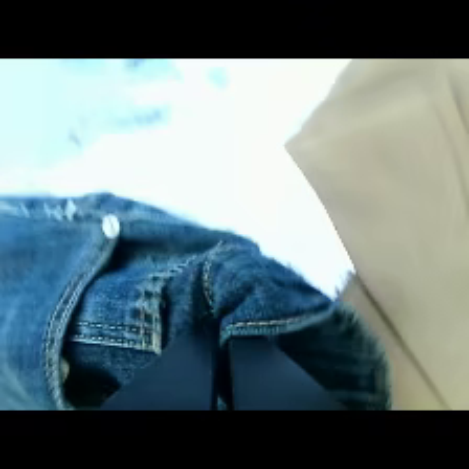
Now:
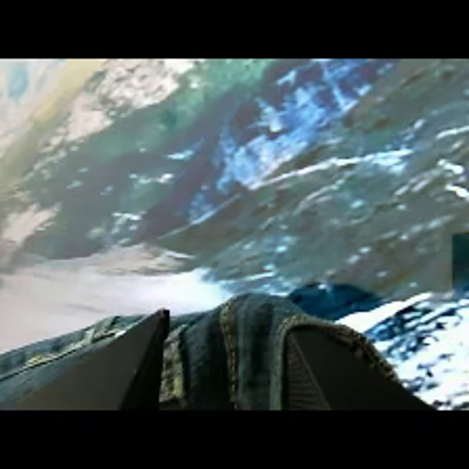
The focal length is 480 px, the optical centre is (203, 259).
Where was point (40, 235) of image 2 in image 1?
out of view
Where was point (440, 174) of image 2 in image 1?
out of view
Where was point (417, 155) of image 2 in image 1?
out of view
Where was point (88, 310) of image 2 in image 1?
out of view
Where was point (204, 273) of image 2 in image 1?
out of view
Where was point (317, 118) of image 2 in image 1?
out of view
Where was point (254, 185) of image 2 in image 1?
out of view
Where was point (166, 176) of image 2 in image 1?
out of view
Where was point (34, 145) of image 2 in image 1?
out of view
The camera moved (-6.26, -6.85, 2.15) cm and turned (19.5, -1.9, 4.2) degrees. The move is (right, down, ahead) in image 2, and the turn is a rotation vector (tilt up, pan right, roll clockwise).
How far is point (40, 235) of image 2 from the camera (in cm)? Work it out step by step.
In image 1: out of view, so can't triangulate
Depth by eye ≈ 29.2 cm
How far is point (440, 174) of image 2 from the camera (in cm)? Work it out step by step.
In image 1: out of view, so can't triangulate
Depth by eye ≈ 20.1 cm
